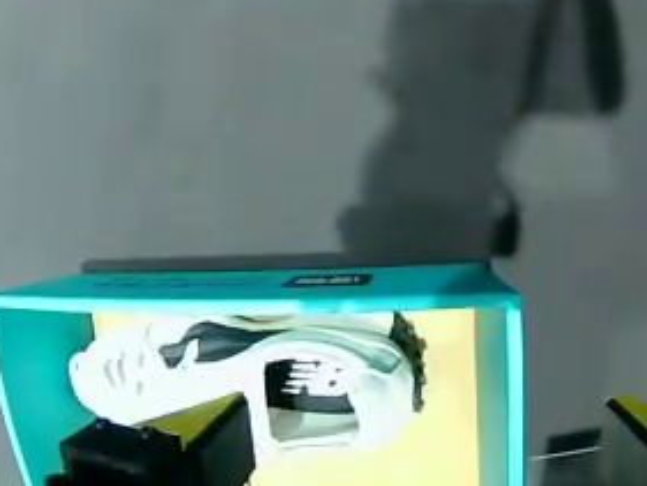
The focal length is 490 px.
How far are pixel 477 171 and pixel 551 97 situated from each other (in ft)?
0.287

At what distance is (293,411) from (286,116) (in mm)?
228

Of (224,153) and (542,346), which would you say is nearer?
(542,346)

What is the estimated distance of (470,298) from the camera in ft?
0.768

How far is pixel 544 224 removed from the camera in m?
0.356

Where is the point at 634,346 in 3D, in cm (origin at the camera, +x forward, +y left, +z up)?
(34.8, -26.0, -9.3)

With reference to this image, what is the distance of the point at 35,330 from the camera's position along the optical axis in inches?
14.16

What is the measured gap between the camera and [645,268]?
0.342m

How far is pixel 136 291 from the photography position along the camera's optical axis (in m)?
0.310

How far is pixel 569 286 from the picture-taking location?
0.356m

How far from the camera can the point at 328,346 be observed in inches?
11.66

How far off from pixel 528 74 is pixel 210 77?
0.267 meters

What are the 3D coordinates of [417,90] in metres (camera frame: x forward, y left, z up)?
(0.367, -0.071, 0.120)

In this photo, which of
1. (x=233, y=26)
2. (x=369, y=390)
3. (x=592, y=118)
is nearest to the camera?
(x=369, y=390)

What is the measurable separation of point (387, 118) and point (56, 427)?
0.390 meters

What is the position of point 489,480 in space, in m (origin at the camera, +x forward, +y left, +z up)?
(0.321, -0.115, -0.181)

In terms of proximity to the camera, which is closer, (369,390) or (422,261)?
(369,390)

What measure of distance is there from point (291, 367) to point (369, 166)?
0.164 m

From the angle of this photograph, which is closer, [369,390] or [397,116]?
[369,390]

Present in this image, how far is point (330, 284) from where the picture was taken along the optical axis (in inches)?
11.73

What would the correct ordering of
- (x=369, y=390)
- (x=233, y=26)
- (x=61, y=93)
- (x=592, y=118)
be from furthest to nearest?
(x=61, y=93) → (x=233, y=26) → (x=592, y=118) → (x=369, y=390)

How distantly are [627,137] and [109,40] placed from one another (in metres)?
0.484

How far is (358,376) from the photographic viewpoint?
283mm
